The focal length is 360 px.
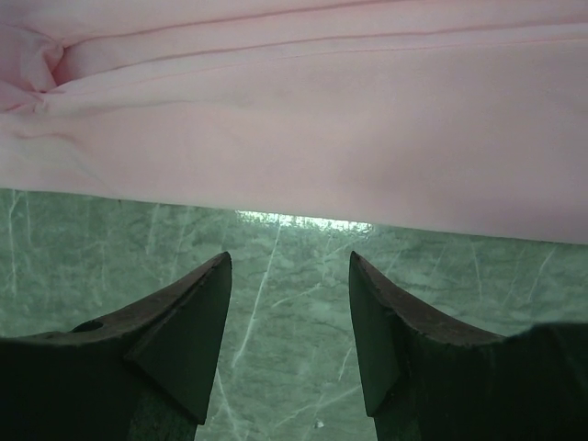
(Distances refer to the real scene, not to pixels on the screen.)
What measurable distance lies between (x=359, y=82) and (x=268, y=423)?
27.4 centimetres

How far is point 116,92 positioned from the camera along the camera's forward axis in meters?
0.257

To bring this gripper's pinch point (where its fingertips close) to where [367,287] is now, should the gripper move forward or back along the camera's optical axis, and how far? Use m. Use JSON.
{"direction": "back", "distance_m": 0.044}

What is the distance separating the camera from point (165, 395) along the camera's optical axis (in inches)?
3.13

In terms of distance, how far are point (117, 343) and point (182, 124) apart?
0.687 feet

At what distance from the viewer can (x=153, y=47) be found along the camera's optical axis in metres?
0.239

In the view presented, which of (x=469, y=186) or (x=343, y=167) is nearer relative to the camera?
(x=469, y=186)

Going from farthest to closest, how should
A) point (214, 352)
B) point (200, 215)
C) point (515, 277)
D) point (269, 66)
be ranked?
point (200, 215) > point (269, 66) > point (515, 277) > point (214, 352)

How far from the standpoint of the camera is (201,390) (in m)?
0.106

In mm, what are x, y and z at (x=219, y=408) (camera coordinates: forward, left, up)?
(321, 73, -170)

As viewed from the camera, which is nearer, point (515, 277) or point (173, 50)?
point (515, 277)

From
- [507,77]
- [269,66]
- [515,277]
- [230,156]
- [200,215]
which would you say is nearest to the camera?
[507,77]

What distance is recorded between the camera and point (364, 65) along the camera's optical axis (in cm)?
19.5

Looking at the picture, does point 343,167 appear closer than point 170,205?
Yes

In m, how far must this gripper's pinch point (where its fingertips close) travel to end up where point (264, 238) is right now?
0.105

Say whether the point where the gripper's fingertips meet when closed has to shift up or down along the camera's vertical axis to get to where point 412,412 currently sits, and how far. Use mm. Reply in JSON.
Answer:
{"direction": "down", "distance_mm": 17}

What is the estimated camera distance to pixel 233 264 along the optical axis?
26.9 centimetres

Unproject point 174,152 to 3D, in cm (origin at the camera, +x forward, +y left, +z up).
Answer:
(25.4, 9.0, 4.6)

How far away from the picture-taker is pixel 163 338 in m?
0.078

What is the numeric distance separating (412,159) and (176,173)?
16.2 cm

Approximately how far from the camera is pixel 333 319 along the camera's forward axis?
0.813 ft

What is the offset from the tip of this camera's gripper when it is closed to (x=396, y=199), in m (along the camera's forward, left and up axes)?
(0.059, -0.060, 0.029)

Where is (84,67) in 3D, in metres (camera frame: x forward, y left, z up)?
(0.266, 0.161, 0.113)

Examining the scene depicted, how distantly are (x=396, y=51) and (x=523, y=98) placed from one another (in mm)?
66

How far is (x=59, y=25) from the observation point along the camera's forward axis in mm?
262

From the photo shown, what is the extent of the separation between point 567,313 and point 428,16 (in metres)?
0.170
